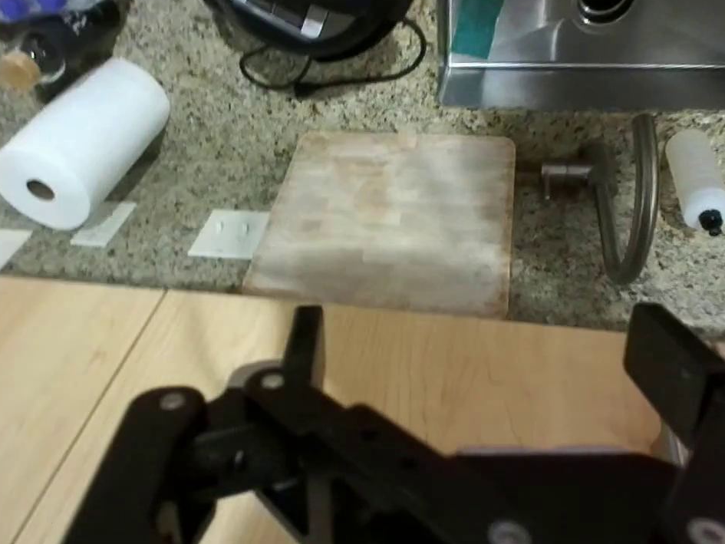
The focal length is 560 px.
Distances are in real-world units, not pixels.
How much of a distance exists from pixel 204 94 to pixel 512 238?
600 millimetres

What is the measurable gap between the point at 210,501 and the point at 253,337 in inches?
12.12

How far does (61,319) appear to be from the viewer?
17.83 inches

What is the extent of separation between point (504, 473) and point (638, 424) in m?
0.294

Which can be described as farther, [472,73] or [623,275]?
[472,73]

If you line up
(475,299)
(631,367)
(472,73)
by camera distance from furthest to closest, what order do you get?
(472,73), (475,299), (631,367)

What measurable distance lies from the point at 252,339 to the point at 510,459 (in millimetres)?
339

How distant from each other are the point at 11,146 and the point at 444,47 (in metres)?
0.685

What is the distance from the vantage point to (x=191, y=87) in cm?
101.4

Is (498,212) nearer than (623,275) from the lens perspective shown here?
No

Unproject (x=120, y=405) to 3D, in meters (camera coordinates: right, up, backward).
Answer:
(-0.165, -0.091, -0.388)

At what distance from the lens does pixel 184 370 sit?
40.4cm

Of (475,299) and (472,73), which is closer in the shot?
(475,299)

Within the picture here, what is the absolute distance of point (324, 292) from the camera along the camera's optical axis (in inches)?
31.31

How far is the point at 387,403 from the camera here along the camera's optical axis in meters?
0.367

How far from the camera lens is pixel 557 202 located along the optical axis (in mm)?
929

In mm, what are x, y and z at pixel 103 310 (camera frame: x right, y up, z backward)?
(-207, -31, -456)

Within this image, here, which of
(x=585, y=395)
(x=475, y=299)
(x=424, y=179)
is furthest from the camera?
(x=424, y=179)

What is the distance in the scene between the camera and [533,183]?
96.7cm

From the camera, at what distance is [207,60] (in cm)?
96.4

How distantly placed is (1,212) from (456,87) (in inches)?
34.51

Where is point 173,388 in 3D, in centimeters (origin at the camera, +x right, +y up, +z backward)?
(-3.6, -2.2, -10.9)

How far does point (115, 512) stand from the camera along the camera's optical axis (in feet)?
0.268
